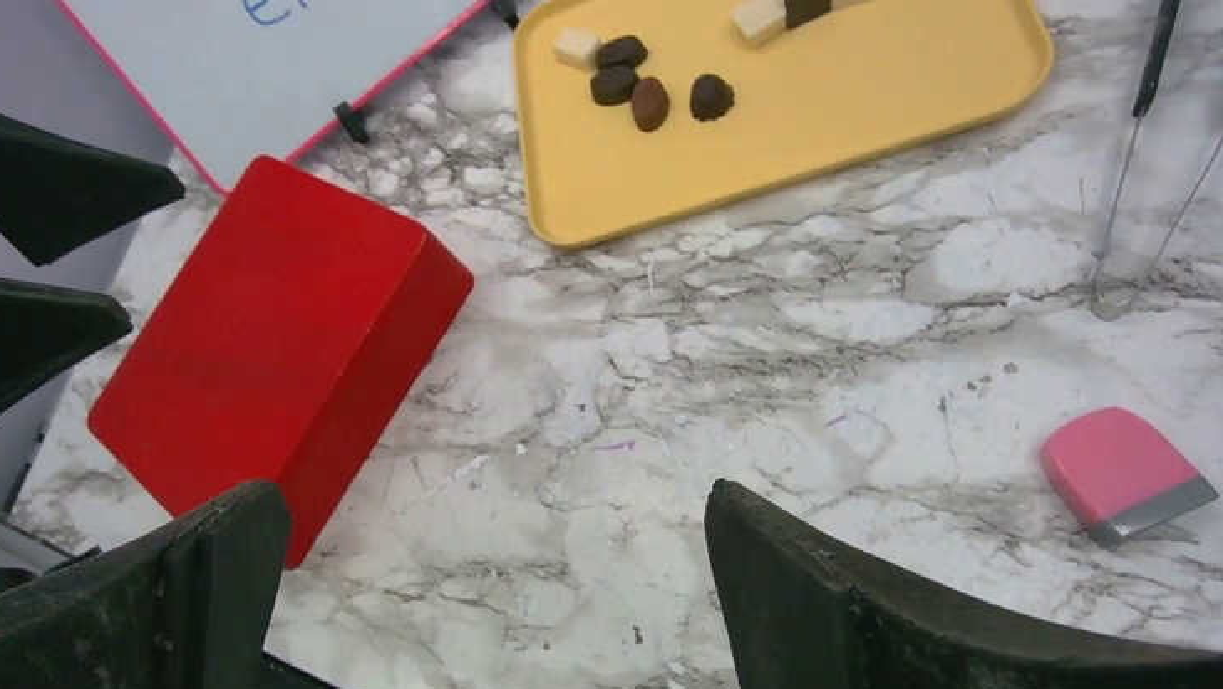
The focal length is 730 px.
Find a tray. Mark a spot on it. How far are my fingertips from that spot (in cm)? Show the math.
Where the fingertips would meet: pixel (492, 499), depth ≈ 14.9 cm
Tray: pixel (902, 71), depth ≈ 42.4 cm
Ahead = object depth − fingertip depth = 42.4 − 14.9 = 27.5 cm
Right of the fingertips ≈ 23.1 cm
Down from the fingertips ≈ -21.6 cm
Distance = √(ahead² + right² + down²) = √(27.5² + 23.1² + (-21.6)²) = 41.9 cm
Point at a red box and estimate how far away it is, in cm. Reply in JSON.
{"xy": [304, 314], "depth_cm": 48.1}
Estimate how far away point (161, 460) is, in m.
0.493
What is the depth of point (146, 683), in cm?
9.5
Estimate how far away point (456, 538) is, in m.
0.456
